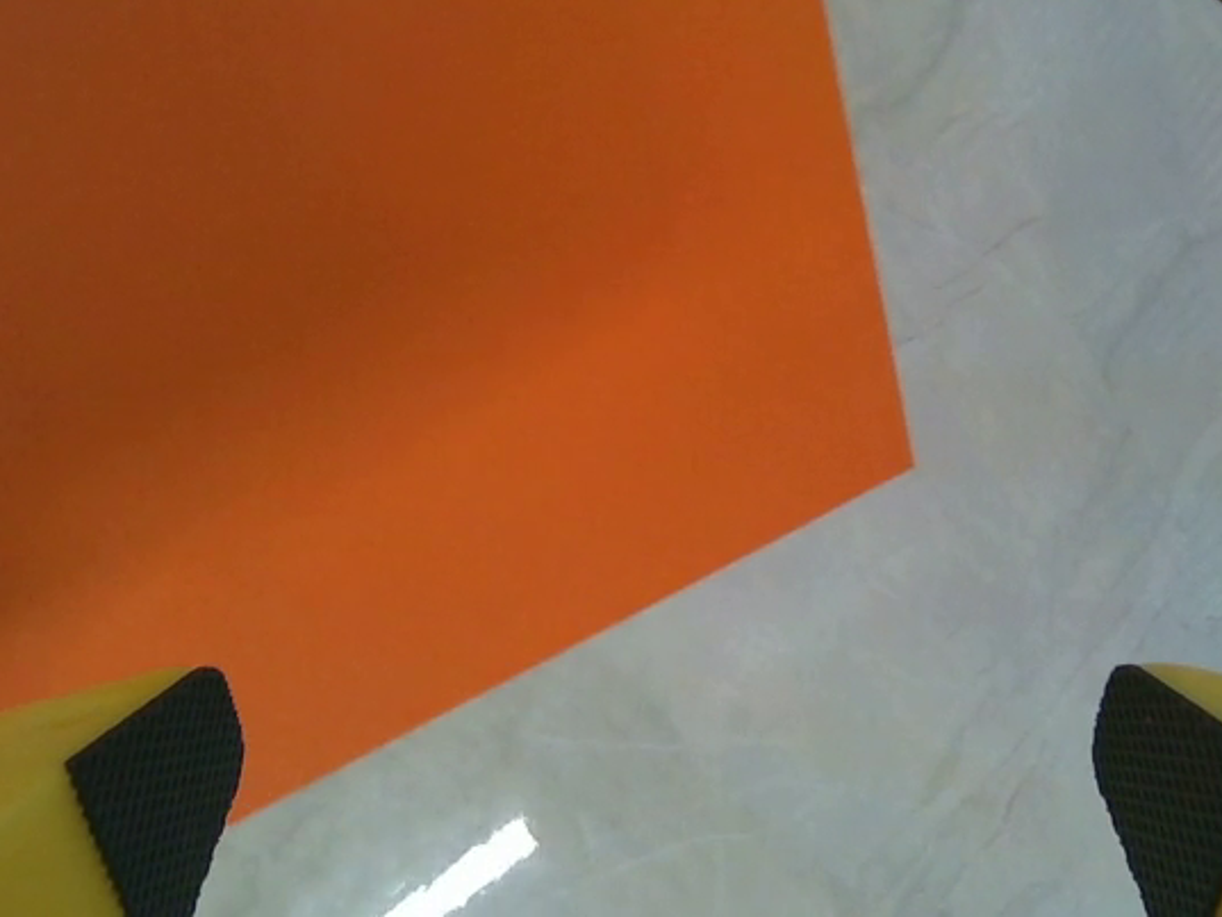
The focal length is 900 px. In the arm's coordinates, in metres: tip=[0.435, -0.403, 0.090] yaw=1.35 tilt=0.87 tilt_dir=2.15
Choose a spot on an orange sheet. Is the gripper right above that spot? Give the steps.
Orange sheet: at (399, 235)
Going straight down, the gripper lands at: (417, 640)
Error right in the picture ≈ -0.007 m
Error up in the picture ≈ 0.062 m
Picture right, in the arm's axes = (cos(yaw), sin(yaw)) = (cos(1.35), sin(1.35)) = (0.219, 0.976)
Picture up, in the arm's axes = (-sin(yaw), cos(yaw)) = (-0.976, 0.219)
Move = error right × picture right + error up × picture up = -0.007 × (0.219, 0.976) + 0.062 × (-0.976, 0.219) = (-0.062, 0.007) m
New position = tip + move = (0.435, -0.403) + (-0.062, 0.007) = (0.373, -0.396) m
Distance to move = √((-0.062)² + 0.007²) = 0.062 m
Lined up (within 0.02 m)? 0.062 ≥ 0.02, so no
